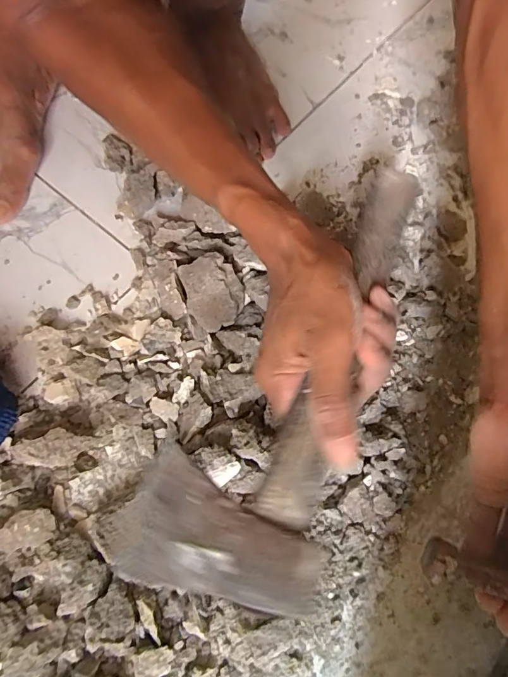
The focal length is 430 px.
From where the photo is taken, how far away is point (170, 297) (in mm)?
363

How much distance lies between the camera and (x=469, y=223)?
421mm

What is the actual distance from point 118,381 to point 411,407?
0.239 meters

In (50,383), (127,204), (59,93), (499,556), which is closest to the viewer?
(499,556)

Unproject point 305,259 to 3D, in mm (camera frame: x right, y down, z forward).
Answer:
(29, -45, 244)

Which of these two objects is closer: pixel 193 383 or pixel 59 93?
pixel 193 383

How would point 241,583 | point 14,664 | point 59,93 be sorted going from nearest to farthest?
point 241,583, point 14,664, point 59,93

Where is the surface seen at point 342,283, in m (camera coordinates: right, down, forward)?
(0.049, -0.030, 0.236)

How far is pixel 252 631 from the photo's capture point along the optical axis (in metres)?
0.298

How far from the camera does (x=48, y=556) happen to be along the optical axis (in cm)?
29.6

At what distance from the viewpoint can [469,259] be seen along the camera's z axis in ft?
1.334

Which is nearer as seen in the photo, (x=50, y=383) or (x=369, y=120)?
(x=50, y=383)

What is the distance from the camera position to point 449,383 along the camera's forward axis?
0.363 metres

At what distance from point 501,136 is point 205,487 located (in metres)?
0.237

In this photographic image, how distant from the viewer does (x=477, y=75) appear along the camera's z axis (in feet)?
0.743

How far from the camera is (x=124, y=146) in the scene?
424 mm

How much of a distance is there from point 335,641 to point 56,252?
39.0cm

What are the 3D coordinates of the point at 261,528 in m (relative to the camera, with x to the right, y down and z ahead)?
(0.004, 0.096, 0.217)

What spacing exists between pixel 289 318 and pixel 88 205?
0.274 m

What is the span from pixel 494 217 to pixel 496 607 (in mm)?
212

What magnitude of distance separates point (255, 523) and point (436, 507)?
0.191 m

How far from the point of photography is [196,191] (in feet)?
0.933

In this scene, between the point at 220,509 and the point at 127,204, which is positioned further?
the point at 127,204
